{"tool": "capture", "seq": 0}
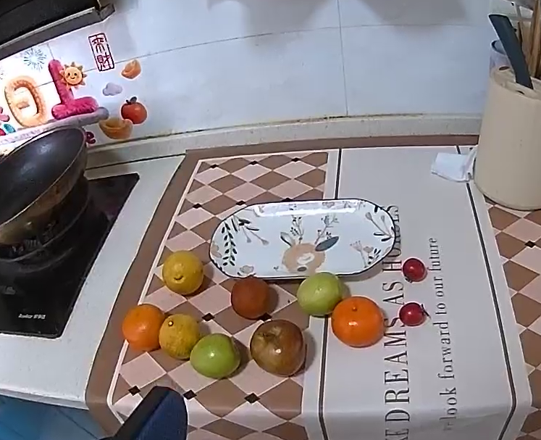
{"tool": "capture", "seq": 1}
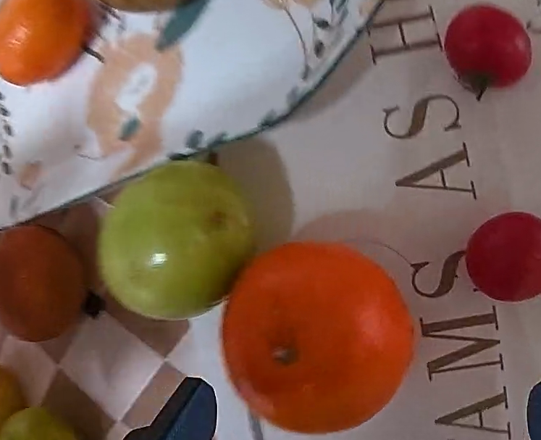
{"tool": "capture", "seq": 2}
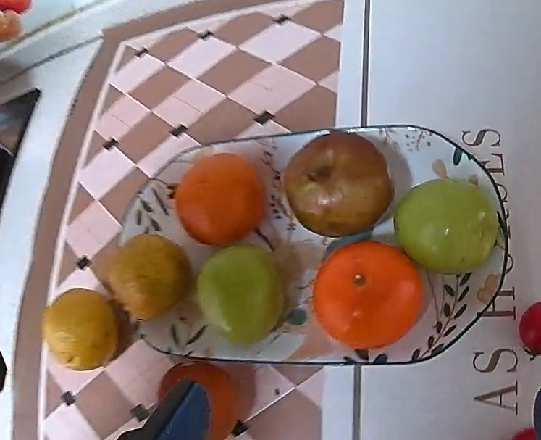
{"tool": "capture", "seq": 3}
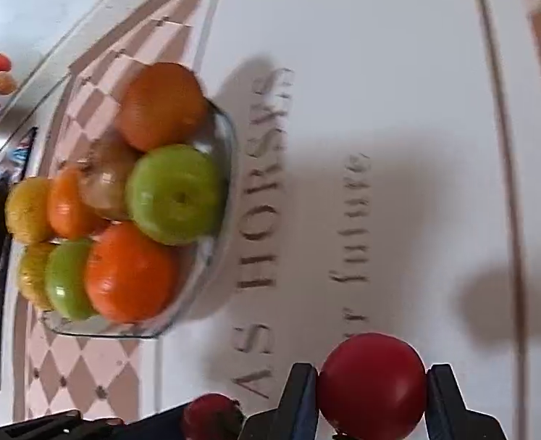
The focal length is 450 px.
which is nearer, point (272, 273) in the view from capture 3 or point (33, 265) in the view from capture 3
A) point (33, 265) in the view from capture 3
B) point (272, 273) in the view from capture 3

B

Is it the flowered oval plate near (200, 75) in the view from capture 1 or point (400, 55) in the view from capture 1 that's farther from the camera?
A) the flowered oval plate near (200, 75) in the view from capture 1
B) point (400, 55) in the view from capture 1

A

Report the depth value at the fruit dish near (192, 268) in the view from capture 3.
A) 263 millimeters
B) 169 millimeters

A

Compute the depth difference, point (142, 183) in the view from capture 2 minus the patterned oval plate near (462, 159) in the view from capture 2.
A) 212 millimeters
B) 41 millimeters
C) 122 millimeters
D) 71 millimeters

C

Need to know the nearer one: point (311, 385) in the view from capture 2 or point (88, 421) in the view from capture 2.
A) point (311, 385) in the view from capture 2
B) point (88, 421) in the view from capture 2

A

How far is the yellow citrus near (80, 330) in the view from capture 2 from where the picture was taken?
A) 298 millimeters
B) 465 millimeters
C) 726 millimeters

A

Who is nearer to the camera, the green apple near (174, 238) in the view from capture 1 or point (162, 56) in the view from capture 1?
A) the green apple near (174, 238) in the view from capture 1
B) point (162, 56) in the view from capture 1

A

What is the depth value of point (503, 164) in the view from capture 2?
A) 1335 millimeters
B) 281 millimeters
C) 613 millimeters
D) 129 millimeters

B

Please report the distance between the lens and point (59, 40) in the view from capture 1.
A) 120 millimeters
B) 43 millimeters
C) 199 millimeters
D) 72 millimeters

C

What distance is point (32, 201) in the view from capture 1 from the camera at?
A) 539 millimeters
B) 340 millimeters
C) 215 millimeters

C

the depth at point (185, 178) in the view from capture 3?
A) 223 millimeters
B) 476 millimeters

A

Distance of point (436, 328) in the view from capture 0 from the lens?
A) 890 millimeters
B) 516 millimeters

B

